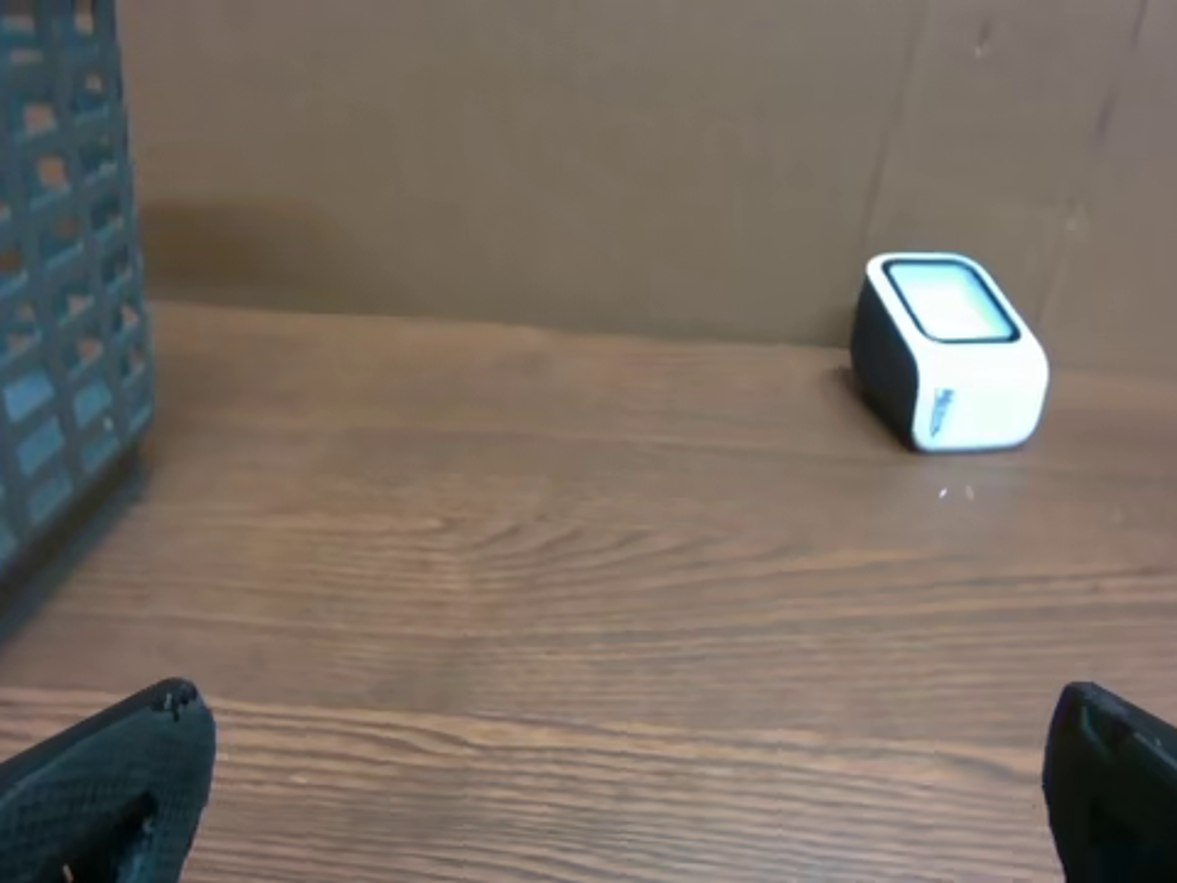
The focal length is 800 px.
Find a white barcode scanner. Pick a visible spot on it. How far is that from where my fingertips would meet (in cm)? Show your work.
Where the fingertips would meet: pixel (614, 726), depth ≈ 9.5 cm
White barcode scanner: pixel (945, 347), depth ≈ 47.0 cm
Forward = object depth - fingertip depth = 47.0 - 9.5 = 37.5 cm
Right of the fingertips ≈ 19.2 cm
Down from the fingertips ≈ -9.1 cm
Straight-line distance = sqrt(forward^2 + right^2 + down^2) = sqrt(37.5^2 + 19.2^2 + (-9.1)^2) = 43.1 cm
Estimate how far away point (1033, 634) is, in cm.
35.4
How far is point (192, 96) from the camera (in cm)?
55.5
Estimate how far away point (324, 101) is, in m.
0.55
